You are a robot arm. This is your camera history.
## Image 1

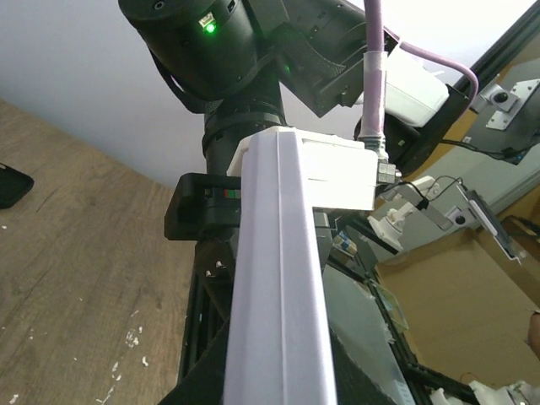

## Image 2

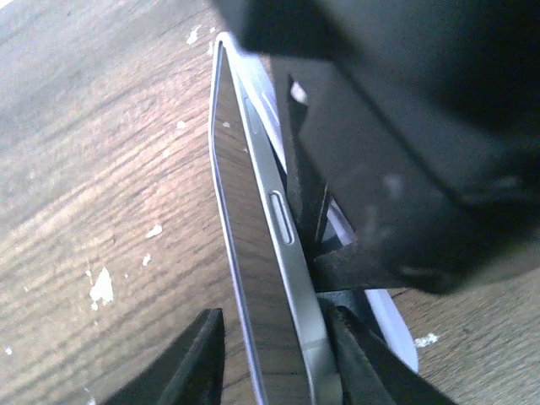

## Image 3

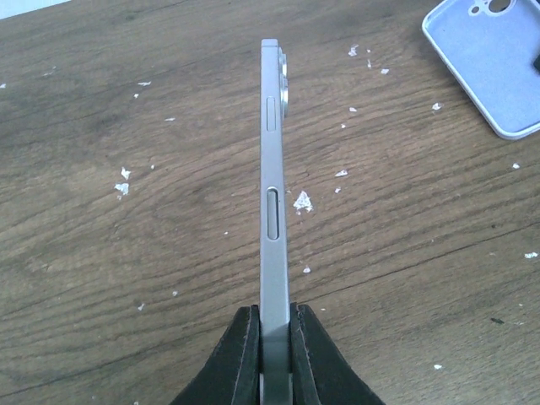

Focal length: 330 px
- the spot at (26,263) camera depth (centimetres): 27
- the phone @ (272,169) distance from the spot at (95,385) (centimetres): 21
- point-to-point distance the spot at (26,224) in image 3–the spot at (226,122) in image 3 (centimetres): 20
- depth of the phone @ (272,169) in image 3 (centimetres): 11
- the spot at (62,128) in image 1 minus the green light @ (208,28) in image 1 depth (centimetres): 53
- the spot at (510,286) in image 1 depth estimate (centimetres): 293
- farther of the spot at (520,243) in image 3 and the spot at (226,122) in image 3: spot at (226,122) in image 3
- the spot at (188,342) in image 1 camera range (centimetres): 47
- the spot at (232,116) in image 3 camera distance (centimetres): 33
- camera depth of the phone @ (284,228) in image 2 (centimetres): 9
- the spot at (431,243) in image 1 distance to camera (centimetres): 360
